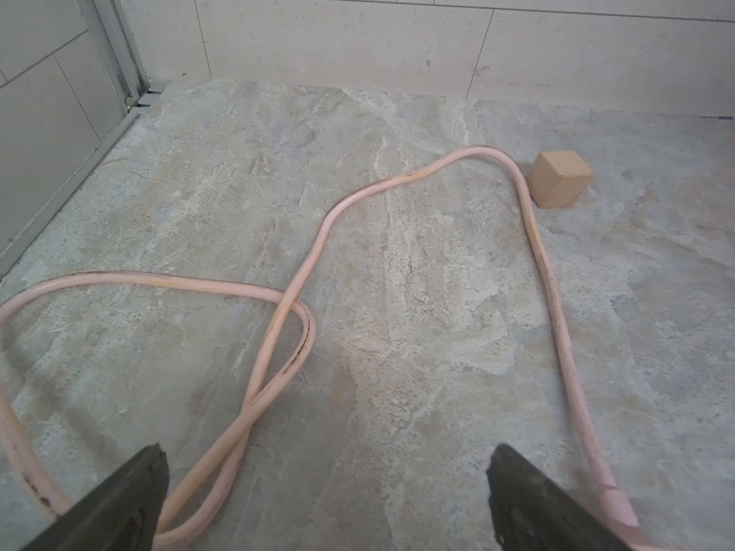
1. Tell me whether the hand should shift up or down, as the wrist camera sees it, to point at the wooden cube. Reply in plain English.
The gripper, to aim squarely at the wooden cube, must move in the image up.
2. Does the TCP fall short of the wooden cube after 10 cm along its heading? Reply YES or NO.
YES
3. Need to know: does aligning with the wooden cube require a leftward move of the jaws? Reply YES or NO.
NO
